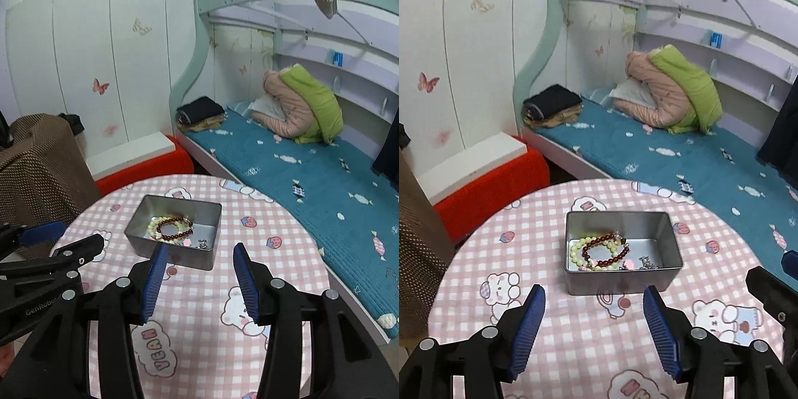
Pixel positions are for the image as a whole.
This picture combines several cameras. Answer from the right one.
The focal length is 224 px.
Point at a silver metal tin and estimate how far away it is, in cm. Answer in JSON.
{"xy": [619, 279], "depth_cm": 26.4}
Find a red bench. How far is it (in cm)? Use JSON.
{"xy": [492, 185], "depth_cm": 104.3}
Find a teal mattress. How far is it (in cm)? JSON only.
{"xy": [703, 167], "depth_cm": 101.1}
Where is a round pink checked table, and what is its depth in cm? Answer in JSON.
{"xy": [579, 349], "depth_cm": 25.2}
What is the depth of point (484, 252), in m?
0.333
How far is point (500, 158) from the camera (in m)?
1.043
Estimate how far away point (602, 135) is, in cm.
113.1
